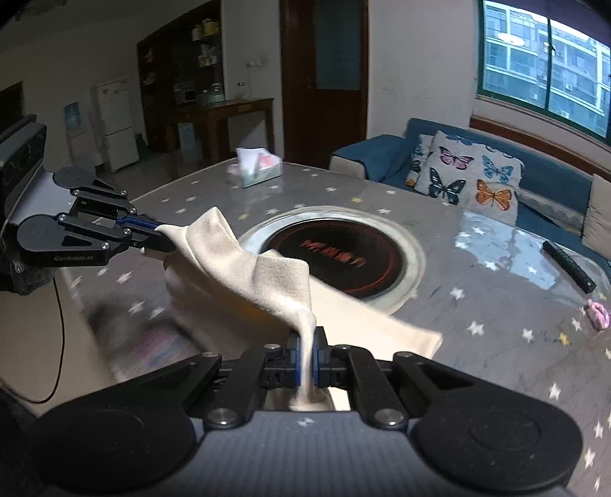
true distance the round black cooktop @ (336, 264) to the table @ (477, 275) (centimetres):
24.4
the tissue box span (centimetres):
15.0
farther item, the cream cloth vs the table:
table
